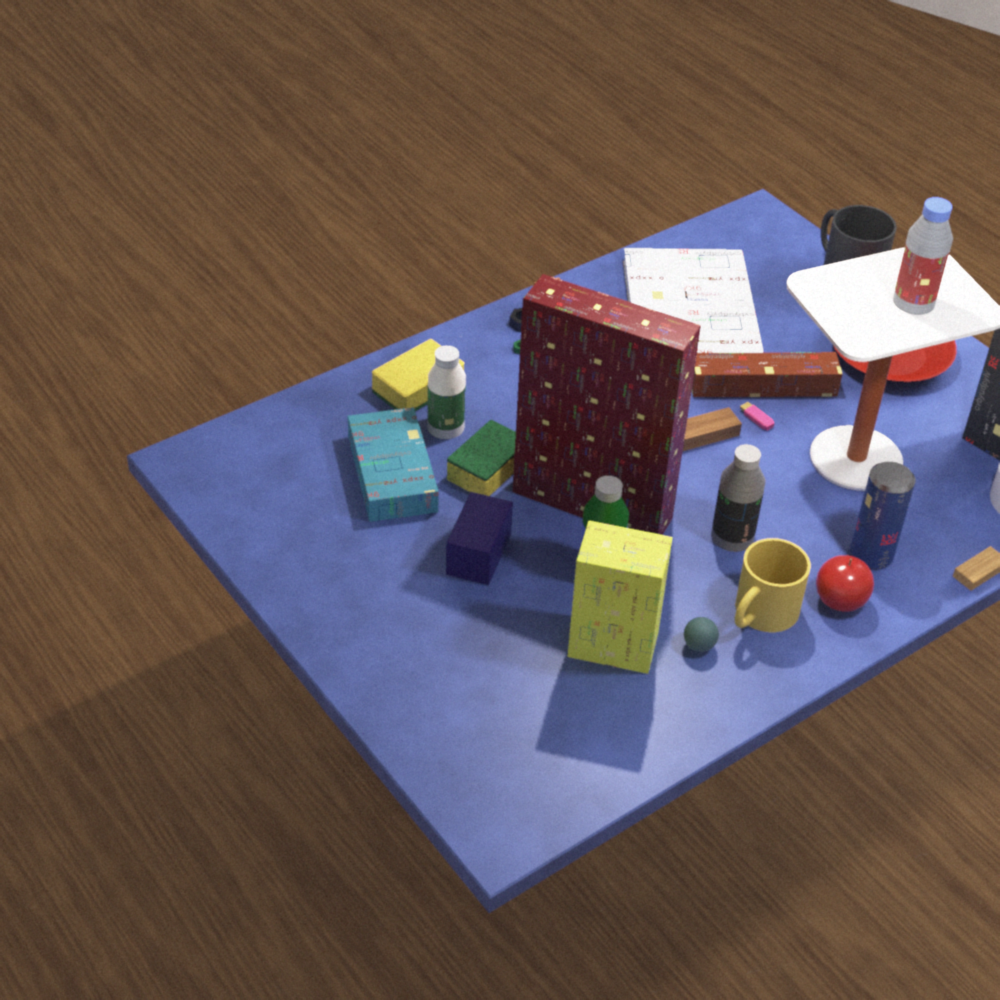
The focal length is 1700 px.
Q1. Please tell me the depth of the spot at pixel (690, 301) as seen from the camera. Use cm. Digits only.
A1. 236

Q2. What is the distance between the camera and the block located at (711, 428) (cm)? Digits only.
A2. 218

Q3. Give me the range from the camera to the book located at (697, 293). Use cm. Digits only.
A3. 238

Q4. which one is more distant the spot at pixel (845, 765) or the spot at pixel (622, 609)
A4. spot at pixel (845, 765)

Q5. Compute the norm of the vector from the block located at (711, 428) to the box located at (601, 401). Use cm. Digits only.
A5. 28

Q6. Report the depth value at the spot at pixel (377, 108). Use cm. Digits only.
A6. 391

